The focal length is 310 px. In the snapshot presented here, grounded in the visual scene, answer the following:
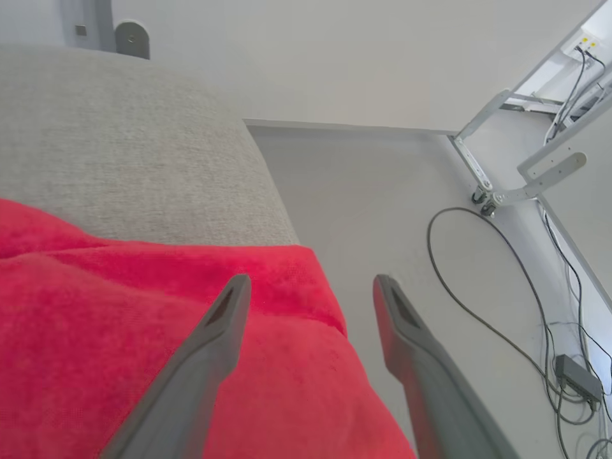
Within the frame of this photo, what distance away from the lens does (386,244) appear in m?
0.735

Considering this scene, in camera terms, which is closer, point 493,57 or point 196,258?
point 196,258

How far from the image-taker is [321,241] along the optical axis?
0.680 m

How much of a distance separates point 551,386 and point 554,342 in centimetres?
11.5

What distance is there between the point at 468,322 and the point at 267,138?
0.639m

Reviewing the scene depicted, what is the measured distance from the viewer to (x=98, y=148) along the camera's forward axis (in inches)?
8.19

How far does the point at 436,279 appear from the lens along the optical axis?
73.5cm

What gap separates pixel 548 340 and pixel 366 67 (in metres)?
0.782

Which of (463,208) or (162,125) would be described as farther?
(463,208)

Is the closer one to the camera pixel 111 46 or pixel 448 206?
pixel 111 46

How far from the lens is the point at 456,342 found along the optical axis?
670mm

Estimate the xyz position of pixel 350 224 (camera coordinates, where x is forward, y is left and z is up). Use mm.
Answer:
(730, -102, 12)

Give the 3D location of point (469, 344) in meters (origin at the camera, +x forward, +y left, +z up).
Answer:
(0.678, -0.355, -0.251)

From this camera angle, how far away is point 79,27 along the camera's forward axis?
0.374m

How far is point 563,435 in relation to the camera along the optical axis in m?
0.662

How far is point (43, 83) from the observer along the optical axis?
0.215 m

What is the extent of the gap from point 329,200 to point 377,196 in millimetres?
138
